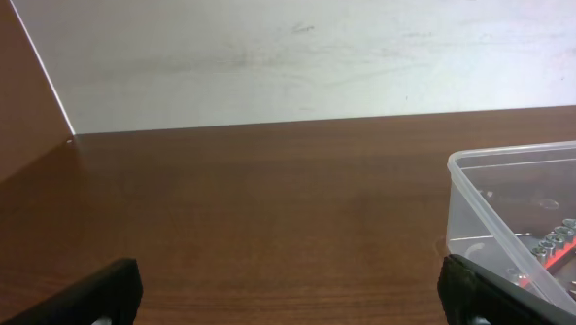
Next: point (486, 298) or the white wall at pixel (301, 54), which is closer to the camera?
point (486, 298)
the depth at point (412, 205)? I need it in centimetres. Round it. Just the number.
37
